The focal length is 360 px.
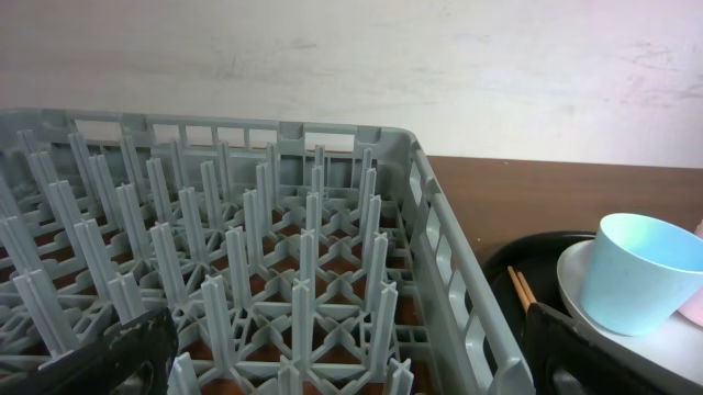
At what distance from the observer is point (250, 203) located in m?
0.299

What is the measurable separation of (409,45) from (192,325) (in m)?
0.477

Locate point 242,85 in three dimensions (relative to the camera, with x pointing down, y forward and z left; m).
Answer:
(-0.179, 0.562, 0.174)

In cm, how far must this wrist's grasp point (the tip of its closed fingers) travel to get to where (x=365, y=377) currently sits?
17.6

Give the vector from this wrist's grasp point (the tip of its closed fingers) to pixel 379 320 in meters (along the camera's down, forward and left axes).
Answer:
(0.044, 0.131, -0.018)

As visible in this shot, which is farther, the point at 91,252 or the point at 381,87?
the point at 381,87

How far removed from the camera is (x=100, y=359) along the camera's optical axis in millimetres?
68

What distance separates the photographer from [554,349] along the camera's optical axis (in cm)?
8.2

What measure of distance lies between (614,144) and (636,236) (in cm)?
41.7

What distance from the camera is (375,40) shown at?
537 millimetres

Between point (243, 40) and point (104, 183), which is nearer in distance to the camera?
point (104, 183)

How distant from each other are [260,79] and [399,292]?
40.4cm

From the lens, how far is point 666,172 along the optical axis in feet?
2.140

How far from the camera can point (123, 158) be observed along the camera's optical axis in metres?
0.414

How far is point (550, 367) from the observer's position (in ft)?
0.274

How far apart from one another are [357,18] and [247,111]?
0.740 feet

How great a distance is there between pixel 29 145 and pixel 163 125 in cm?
13.7

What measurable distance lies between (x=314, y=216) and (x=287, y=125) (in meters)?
0.133

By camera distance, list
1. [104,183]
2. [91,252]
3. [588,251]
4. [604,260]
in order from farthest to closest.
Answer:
1. [588,251]
2. [104,183]
3. [604,260]
4. [91,252]

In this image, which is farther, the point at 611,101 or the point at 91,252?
the point at 611,101

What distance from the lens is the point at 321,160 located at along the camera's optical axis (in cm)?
43.1

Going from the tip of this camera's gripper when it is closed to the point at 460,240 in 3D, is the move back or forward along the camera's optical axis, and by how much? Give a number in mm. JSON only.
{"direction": "forward", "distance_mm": 154}

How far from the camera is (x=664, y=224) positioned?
301 mm

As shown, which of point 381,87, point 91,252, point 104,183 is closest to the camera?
point 91,252

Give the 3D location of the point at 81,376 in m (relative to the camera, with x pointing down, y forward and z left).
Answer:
(0.032, 0.063, 0.049)

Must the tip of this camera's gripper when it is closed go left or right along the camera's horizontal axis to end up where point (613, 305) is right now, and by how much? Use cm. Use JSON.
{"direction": "right", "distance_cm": 21.5}

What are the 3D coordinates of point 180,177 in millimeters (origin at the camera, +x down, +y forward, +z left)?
(-26, 433, 209)
